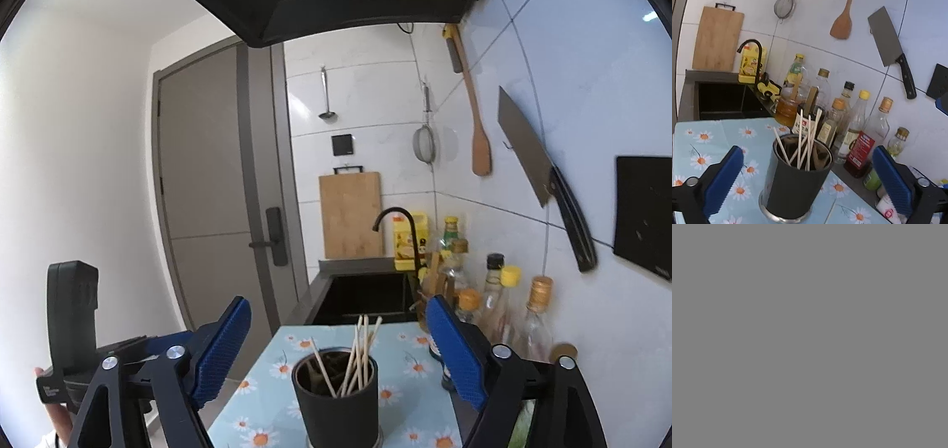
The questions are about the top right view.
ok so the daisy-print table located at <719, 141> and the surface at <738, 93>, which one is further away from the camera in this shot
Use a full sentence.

Between the daisy-print table located at <719, 141> and the surface at <738, 93>, the more distant from the lens is the surface at <738, 93>.

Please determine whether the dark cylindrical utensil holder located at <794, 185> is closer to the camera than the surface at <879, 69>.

Yes

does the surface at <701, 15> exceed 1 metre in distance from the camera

No

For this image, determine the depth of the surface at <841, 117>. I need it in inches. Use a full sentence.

From where the picture was taken, the surface at <841, 117> is about 18.9 inches away.

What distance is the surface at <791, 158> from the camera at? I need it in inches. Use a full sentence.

The depth of the surface at <791, 158> is 11.8 inches.

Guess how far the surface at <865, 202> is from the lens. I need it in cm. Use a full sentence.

The camera sees the surface at <865, 202> at a depth of 38.0 centimetres.

